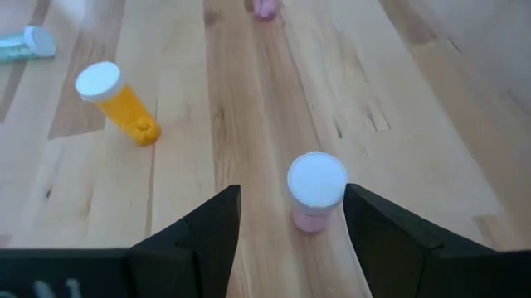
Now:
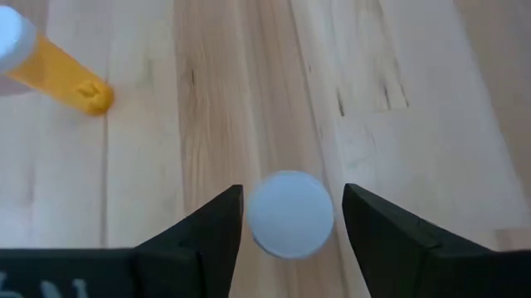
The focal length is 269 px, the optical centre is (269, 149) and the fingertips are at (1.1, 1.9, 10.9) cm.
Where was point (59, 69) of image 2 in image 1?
[129, 107]
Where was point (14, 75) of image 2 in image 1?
[103, 109]
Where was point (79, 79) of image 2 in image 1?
[138, 116]
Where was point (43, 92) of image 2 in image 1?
[114, 124]
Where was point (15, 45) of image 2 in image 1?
[113, 84]
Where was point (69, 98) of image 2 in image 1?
[130, 131]
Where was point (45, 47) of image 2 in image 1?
[126, 90]
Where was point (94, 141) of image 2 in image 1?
[143, 164]
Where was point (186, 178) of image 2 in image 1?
[218, 189]
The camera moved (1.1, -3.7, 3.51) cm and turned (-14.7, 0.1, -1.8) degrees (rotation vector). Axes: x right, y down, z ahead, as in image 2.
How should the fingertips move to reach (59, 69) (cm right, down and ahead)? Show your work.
Same point in image 1: (129, 107)
Lens distortion: small
Without the rotation = (129, 107) rotated by (14.7, -0.1, 1.8) degrees = (120, 27)
Shift in x = 120 − 59 = 61 px
Pixels from centre = 120 − 269 = -149 px
Depth = (focal length × move right − pixels from centre × move ahead) / shift = (269 × 1.1 − (-149) × 3.51) / 61 = (295.9 − (-522.99)) / 61 = 818.89 / 61 = 13.4 cm
Right of the camera ≈ -10.6 cm
Down from the camera ≈ -4.1 cm
Offset = (right, down, depth) − fingertips = (-10.6, -4.1, 13.4) − (1.1, 1.9, 10.9) = (-11.7, -6.0, 2.5) cm
Between the fingers? no
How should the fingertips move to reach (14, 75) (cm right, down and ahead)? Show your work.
Same point in image 1: (103, 109)
Lens distortion: small
Without the rotation = (103, 109) rotated by (14.7, -0.1, 1.8) degrees = (92, 28)
Shift in x = 92 − 14 = 78 px
Pixels from centre = 92 − 269 = -177 px
Depth = (focal length × move right − pixels from centre × move ahead) / shift = (269 × 1.1 − (-177) × 3.51) / 78 = (295.9 − (-621.27)) / 78 = 917.17 / 78 = 11.8 cm
Right of the camera = (x − centre x) × depth / focal length = (14 − 269) × 11.8 / 269 = -11.2 cm
Down from the camera = (y − centre y) × depth / focal length = (75 − 149) × 11.8 / 269 = -3.2 cm
Offset = (right, down, depth) − fingertips = (-11.2, -3.2, 11.8) − (1.1, 1.9, 10.9) = (-12.3, -5.1, 0.9) cm
Between the fingers? no
